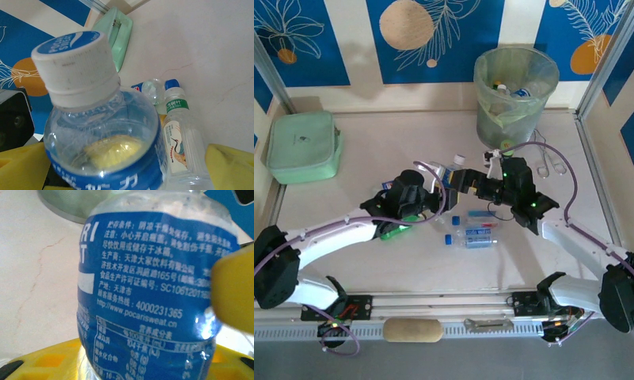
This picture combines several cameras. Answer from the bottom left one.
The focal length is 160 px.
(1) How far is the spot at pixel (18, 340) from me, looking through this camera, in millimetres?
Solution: Estimated at 216 mm.
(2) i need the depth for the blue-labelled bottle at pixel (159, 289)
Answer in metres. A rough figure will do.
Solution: Somewhere near 0.06 m.
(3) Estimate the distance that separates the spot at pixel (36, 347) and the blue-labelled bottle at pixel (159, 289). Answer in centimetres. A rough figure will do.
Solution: It comes to 23 cm.
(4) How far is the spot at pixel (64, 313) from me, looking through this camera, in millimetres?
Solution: Roughly 260 mm from the viewpoint.
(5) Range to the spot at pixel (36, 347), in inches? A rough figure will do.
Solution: I'd estimate 9 in.
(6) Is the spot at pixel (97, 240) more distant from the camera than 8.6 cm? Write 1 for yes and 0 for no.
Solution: 0
